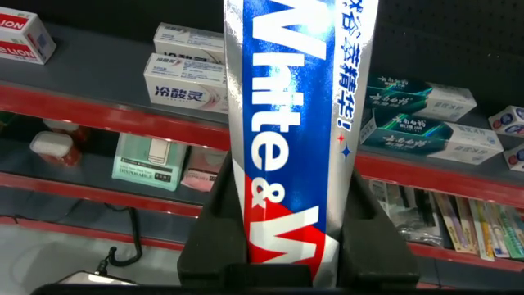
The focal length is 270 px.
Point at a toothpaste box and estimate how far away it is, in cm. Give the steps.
Location: (184, 81)
Edges: (183, 106), (191, 59)
Span in pixels = sqrt((191 - 183)^2 + (106 - 59)^2) = 48 px
Real span: about 6.7 cm
Depth = focal length * real span / span in pixels = 270 * 6.7 / 48 = 37.7 cm
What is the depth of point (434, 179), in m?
0.44
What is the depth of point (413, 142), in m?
0.41
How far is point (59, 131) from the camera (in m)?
0.73
